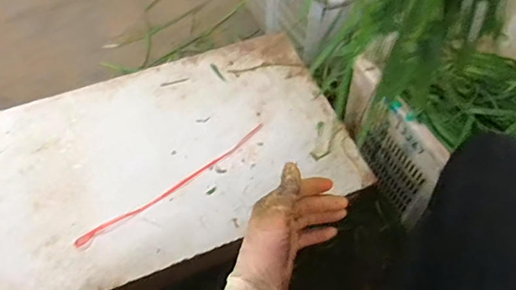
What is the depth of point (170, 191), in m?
0.722
